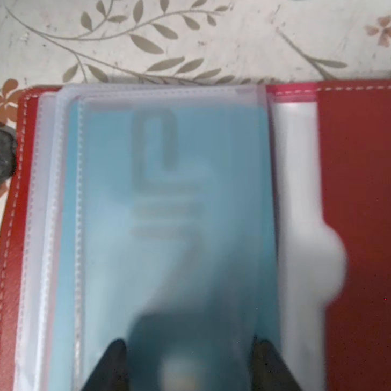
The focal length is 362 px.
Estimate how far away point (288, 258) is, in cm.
10.1
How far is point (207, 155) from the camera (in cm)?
9.8
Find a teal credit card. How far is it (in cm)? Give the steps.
Position in the image: (175, 203)
Edges: (60, 268), (276, 276)
Apparent span = √((276 - 60)² + (276 - 268)²) = 216 px
Physical span ≈ 5.8 cm
Distance from the camera = focal length × physical span / apparent span = 362 × 5.8 / 216 = 9.7 cm
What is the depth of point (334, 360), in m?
0.10
